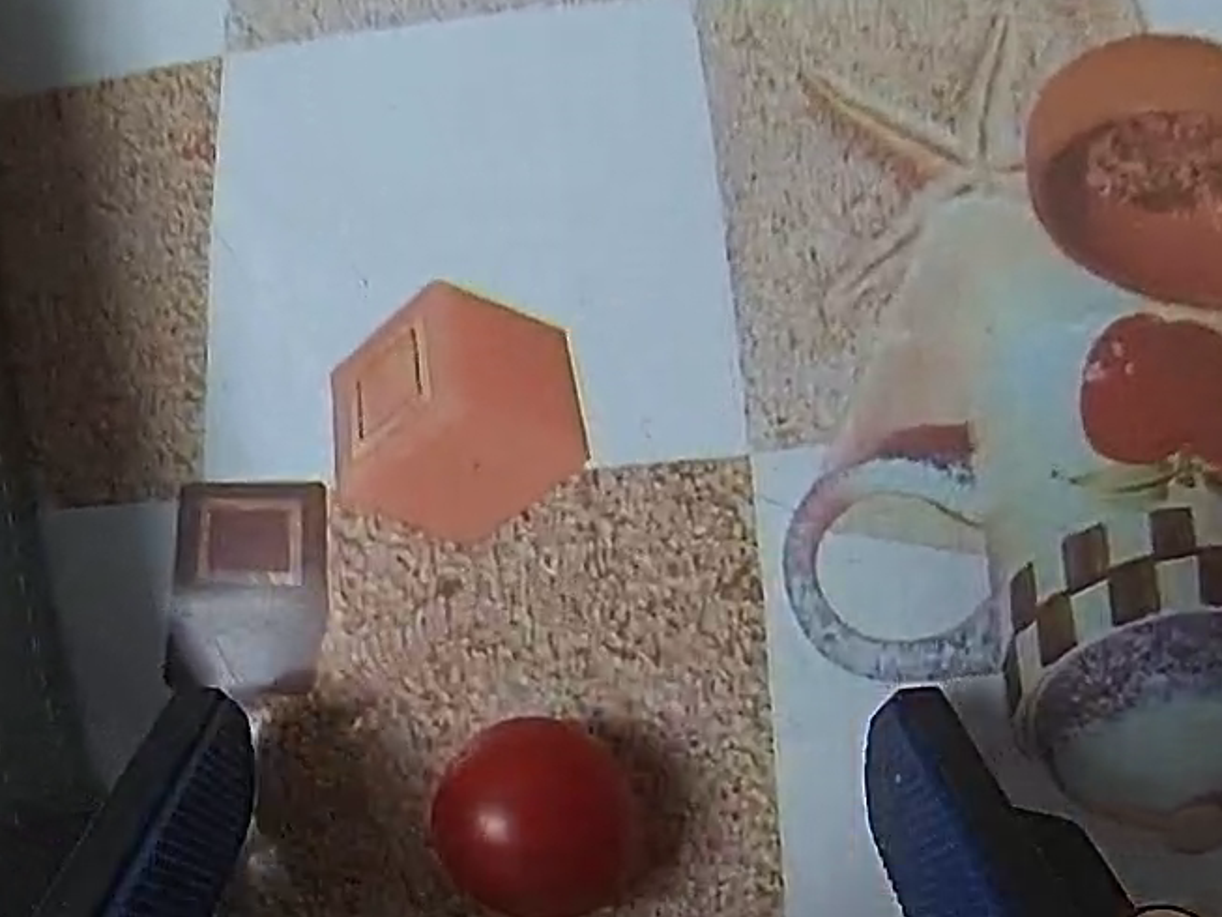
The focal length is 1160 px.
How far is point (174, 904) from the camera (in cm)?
9.1
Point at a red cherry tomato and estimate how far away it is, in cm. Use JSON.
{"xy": [530, 813], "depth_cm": 10.6}
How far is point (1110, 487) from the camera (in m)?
0.13
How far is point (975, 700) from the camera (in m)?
0.12
